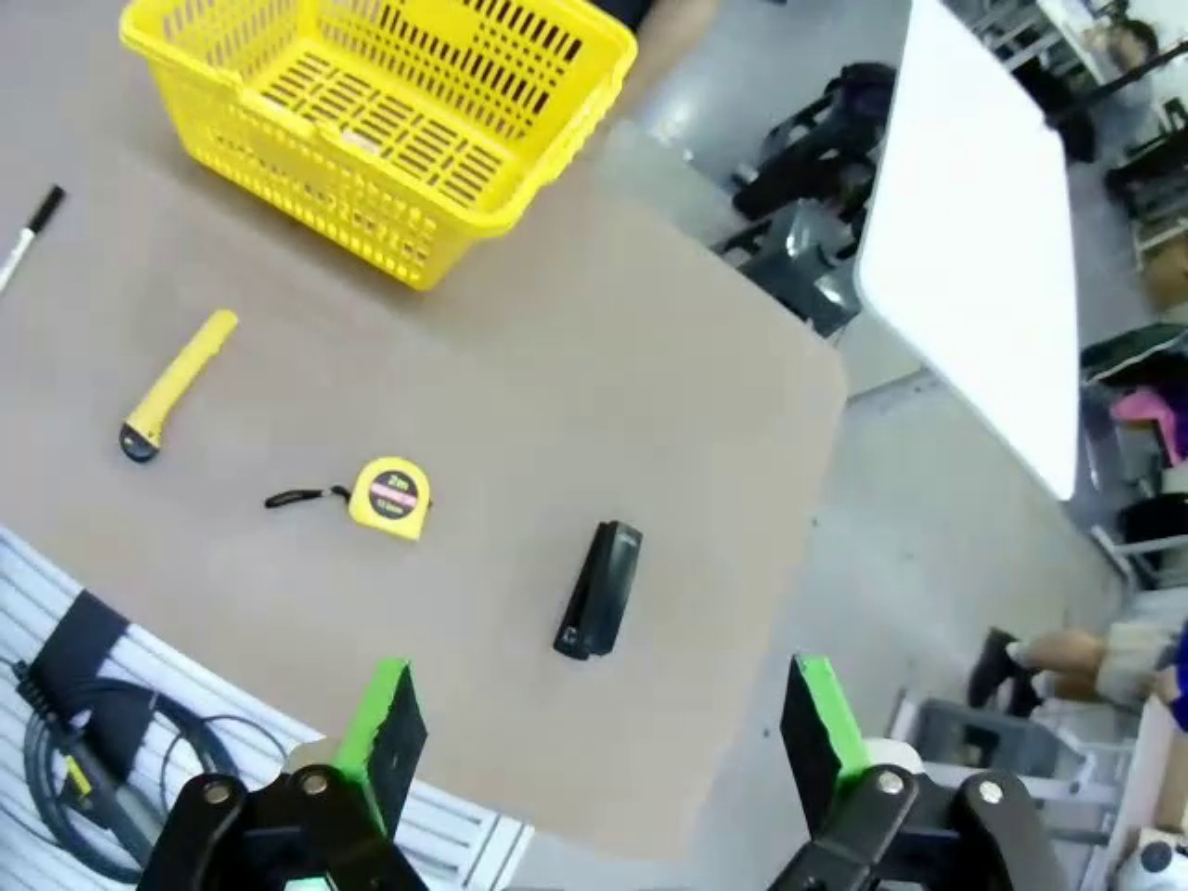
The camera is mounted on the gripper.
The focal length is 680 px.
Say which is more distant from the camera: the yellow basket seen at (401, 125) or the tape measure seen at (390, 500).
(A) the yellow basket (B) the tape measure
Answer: A
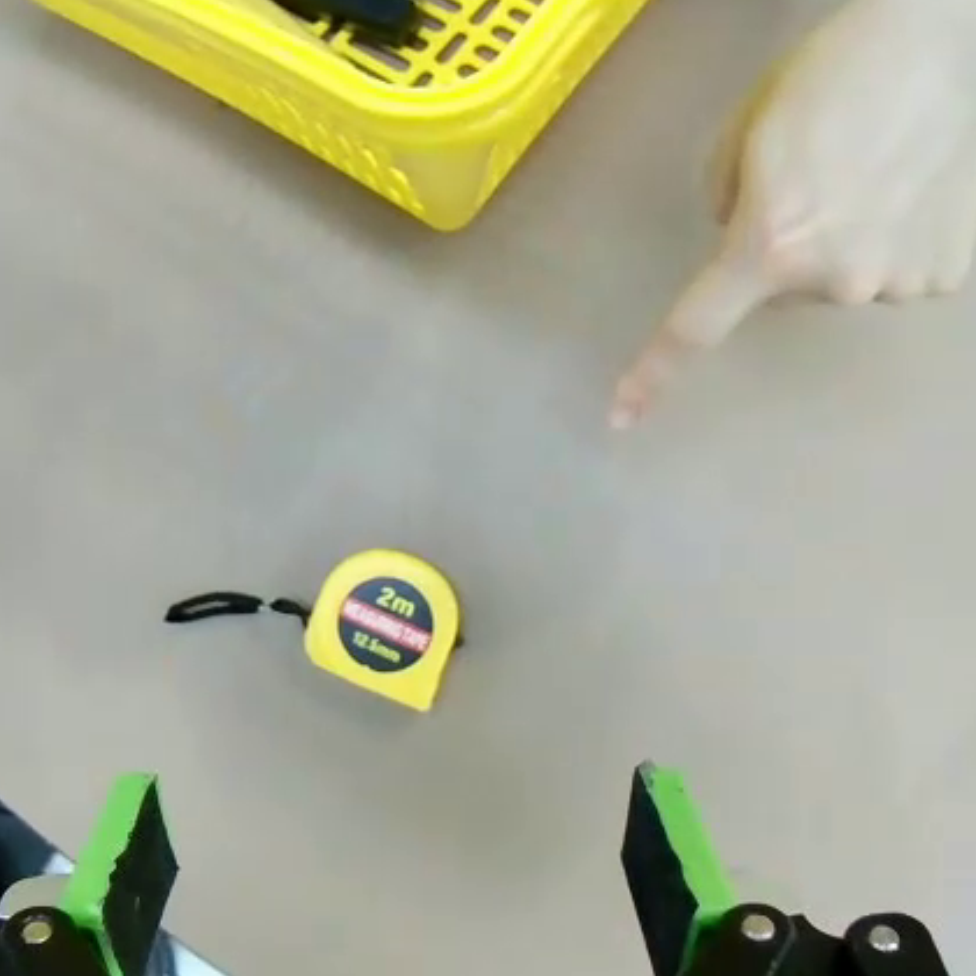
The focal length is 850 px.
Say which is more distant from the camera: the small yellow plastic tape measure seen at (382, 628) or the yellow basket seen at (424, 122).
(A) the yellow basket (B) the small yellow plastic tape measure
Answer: B
